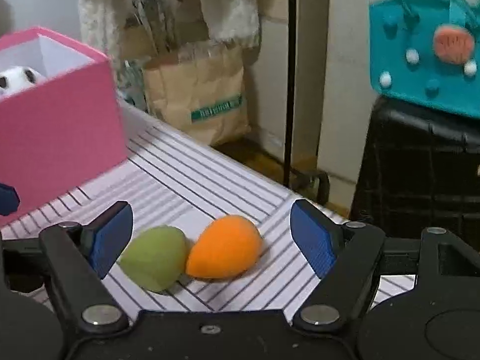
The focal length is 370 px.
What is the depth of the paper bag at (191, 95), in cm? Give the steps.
True size ~ 31.1 cm
Opposite edges: (147, 102), (245, 88)
Size in pixels = sqrt((245 - 147)**2 + (102 - 88)**2) = 99 px
Distance = focal length * true size / size in pixels = 370 * 31.1 / 99 = 116.2 cm
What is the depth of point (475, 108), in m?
0.563
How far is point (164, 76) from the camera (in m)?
1.051
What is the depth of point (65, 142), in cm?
29.2
